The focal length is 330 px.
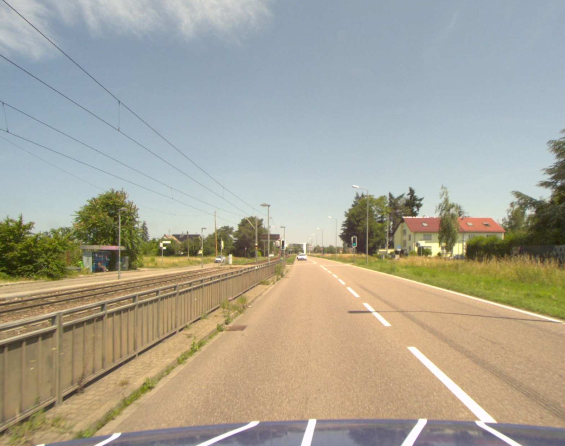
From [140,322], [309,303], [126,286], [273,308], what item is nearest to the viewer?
[140,322]

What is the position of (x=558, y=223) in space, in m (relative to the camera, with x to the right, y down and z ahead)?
(23.10, 0.02, 25.08)

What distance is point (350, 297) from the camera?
1162cm

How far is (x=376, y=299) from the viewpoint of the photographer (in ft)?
35.4

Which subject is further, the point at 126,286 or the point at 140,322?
the point at 126,286

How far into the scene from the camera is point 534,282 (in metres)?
12.3

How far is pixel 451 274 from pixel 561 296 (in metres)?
9.79

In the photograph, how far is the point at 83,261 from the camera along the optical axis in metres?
29.8

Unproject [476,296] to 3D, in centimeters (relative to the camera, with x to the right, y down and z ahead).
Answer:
(649, 244, 1004)

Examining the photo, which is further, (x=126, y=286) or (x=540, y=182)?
(x=540, y=182)

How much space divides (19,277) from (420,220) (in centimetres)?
7173

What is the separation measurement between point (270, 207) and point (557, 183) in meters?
22.2

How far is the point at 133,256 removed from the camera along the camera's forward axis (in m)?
36.9

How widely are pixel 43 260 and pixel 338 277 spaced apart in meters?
19.8

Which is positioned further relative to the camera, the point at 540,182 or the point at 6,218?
the point at 540,182

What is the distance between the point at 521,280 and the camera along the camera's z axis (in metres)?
13.0

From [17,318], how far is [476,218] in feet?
280

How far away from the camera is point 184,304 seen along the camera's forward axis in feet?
21.4

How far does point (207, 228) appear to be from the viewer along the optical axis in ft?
126

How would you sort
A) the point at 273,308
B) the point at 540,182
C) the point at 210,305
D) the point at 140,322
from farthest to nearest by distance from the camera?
the point at 540,182 → the point at 273,308 → the point at 210,305 → the point at 140,322

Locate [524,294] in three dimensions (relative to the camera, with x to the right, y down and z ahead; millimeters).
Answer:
(8411, 2462, 10296)

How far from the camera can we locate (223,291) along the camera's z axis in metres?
9.29

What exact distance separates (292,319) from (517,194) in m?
25.9
